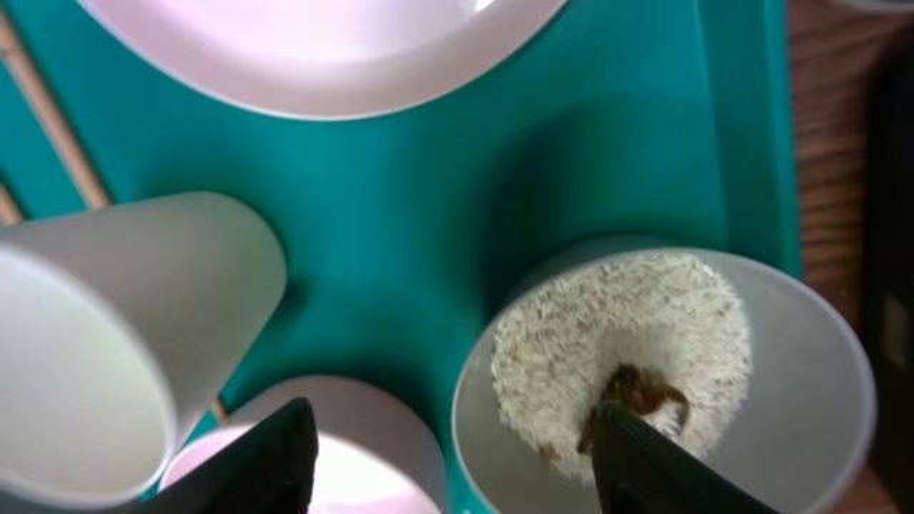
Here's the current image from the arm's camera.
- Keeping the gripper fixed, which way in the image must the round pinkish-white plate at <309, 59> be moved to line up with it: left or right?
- Right.
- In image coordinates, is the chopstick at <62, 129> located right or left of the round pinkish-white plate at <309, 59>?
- Left.
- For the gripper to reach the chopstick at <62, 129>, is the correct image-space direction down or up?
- Up.
